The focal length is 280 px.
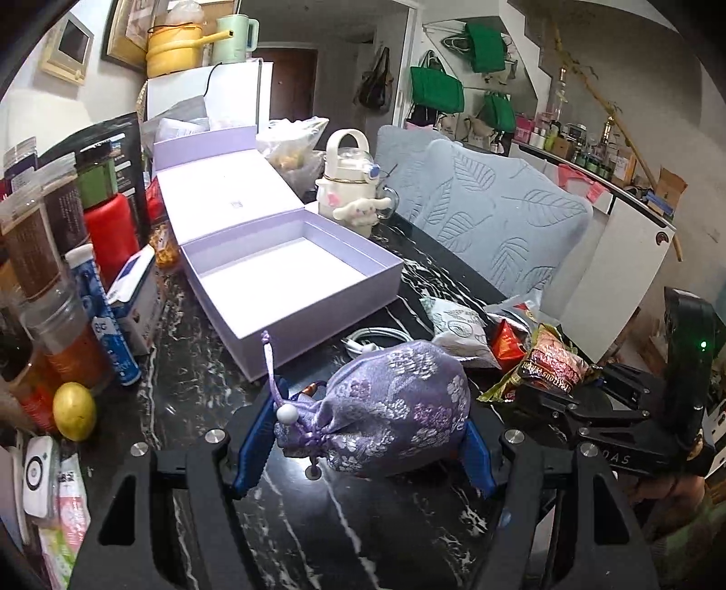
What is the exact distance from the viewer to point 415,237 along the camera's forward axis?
54.7 cm

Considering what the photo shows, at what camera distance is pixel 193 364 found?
0.253 metres

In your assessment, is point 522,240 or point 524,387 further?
point 522,240

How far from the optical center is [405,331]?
330mm

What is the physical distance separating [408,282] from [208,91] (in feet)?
3.422

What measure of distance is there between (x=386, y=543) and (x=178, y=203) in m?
0.506

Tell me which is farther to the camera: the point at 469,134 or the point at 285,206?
the point at 469,134

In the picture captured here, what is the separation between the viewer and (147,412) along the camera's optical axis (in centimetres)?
19.7

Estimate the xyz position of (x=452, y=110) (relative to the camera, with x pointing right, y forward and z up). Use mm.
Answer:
(678, 1618, 1466)

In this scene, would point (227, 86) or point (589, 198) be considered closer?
point (227, 86)

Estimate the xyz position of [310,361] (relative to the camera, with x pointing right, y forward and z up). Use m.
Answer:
(-0.053, 0.280, -0.056)

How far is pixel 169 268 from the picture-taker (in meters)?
0.359

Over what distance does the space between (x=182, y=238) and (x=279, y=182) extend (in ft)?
0.703

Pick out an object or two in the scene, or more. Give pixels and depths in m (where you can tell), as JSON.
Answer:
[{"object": "red bottle", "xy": [111, 236]}, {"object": "black marble table", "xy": [191, 372], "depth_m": 0.245}, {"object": "purple embroidered drawstring pouch", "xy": [390, 409], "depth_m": 0.076}, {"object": "lemon", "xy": [75, 411]}, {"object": "plush toy", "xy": [363, 211], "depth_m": 0.407}]

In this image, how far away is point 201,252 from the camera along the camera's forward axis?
0.352 meters

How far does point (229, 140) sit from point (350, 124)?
8.868ft

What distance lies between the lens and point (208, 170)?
414 mm

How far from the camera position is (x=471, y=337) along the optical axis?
268mm
